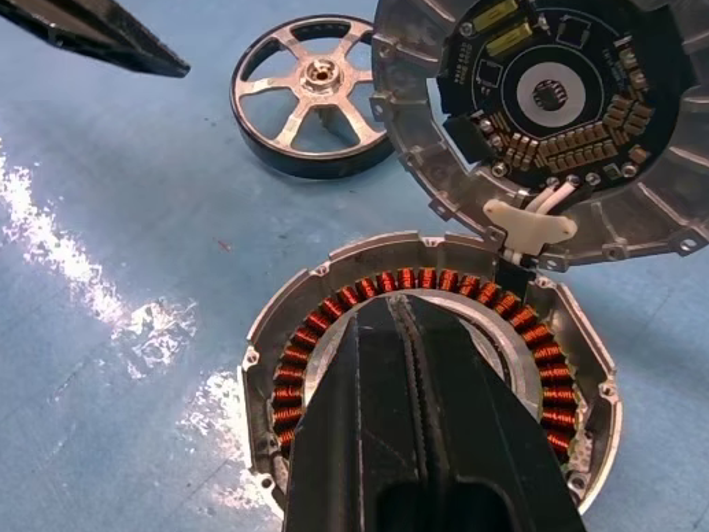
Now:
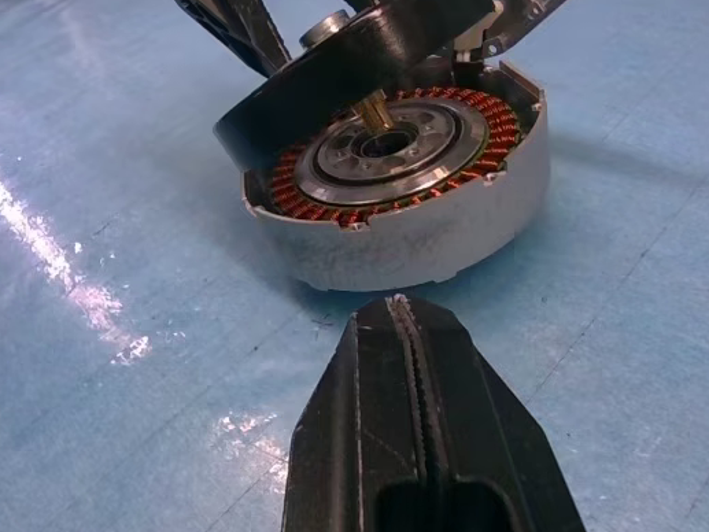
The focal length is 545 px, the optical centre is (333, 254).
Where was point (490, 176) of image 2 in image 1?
hidden
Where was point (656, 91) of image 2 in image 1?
[703, 253]
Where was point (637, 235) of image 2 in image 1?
[687, 491]
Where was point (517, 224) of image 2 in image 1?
hidden
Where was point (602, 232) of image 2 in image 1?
[648, 483]
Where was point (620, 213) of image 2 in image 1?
[668, 453]
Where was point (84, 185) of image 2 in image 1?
[48, 304]
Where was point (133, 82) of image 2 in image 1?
[105, 146]
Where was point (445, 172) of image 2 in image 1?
hidden
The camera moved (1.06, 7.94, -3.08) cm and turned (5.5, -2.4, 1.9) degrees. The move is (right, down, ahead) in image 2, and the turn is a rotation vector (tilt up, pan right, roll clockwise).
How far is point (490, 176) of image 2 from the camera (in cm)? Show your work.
Match in image 1: hidden, so can't triangulate
Depth by eye ~ 14.5 cm
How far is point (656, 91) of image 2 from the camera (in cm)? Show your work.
Match in image 1: (703, 253)
Lens distortion: small
Without the rotation = (703, 253) rotated by (-5.5, 2.4, -1.9) degrees = (739, 293)
Disparity in y = 293 - 91 = 202 px
Pixels from centre = 293 - 254 = 39 px
Depth = (focal length * move down - pixels from centre * move ahead) / disparity = (545 * 7.94 - 39 * (-3.08)) / 202 = (4327.3 - (-120.12)) / 202 = 4447.42 / 202 = 22.0 cm
